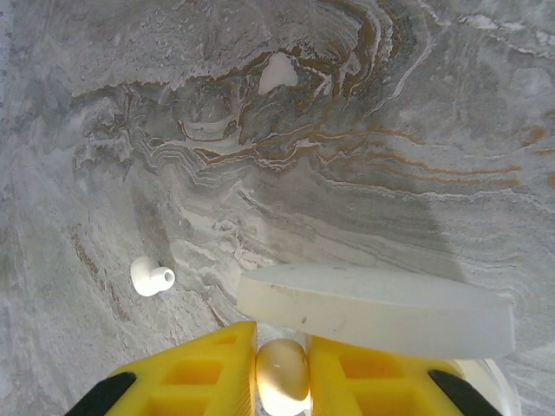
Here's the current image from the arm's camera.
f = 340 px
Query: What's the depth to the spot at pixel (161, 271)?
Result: approximately 0.171 m
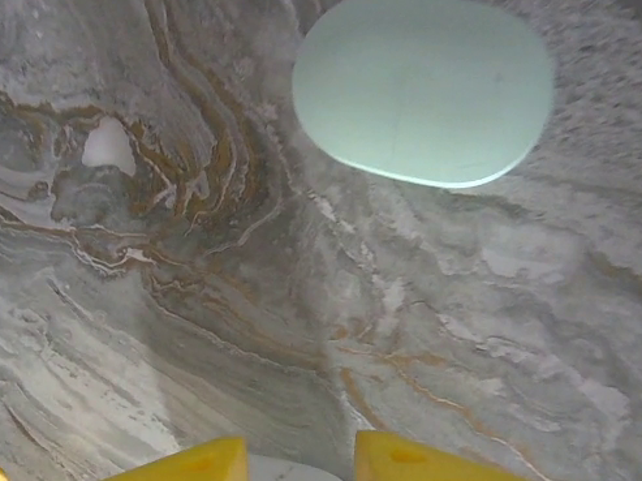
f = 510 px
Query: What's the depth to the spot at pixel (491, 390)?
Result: approximately 0.140 m
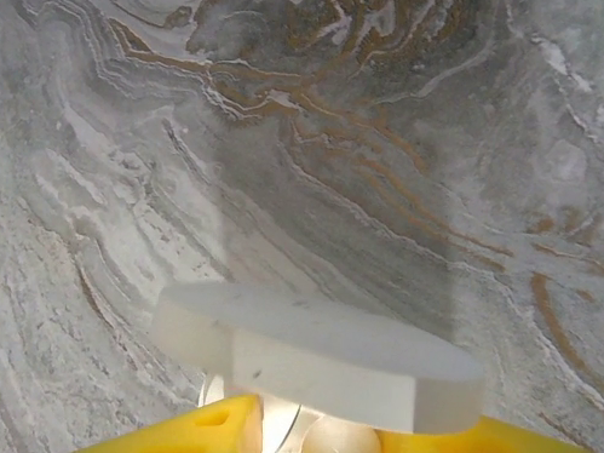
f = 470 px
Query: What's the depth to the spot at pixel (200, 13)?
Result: approximately 0.142 m
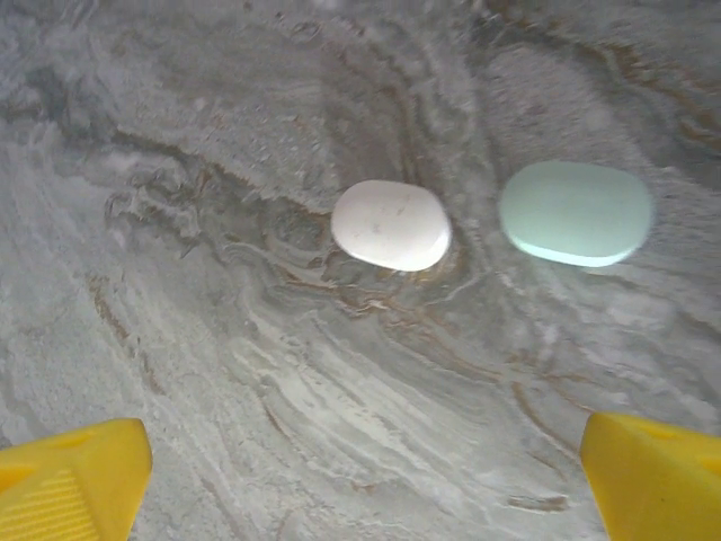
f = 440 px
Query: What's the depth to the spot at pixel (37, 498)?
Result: approximately 0.064 m
